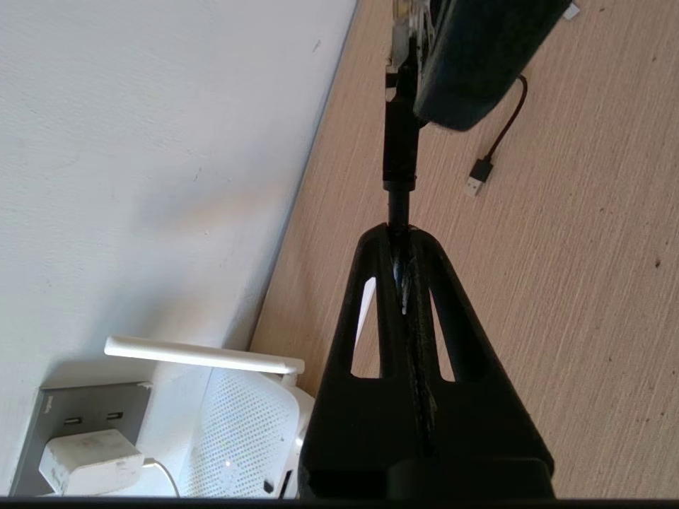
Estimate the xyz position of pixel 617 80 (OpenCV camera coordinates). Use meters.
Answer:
(0.228, -0.142, 0.366)

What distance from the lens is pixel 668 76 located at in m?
0.34

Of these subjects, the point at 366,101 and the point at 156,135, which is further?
the point at 366,101

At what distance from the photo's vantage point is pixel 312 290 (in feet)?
1.69

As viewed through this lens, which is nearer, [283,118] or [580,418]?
[580,418]

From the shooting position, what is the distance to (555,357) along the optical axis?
0.35m

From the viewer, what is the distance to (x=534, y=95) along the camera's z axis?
1.336ft

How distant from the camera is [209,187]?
0.42 m

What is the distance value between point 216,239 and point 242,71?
156 mm

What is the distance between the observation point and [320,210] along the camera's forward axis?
52.8 cm

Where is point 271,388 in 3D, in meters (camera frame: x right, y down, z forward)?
(-0.070, 0.137, 0.470)

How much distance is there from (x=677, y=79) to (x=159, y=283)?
452 mm

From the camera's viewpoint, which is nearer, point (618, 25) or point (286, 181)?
point (618, 25)

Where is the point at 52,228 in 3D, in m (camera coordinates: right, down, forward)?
(-0.205, -0.018, 0.334)

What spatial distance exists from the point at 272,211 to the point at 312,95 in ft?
0.43

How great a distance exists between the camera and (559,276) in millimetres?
362

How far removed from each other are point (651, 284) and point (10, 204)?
1.468 feet

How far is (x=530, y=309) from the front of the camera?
0.37 metres

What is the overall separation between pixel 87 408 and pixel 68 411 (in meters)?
0.01

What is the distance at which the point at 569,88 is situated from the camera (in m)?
0.39

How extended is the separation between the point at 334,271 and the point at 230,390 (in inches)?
6.77
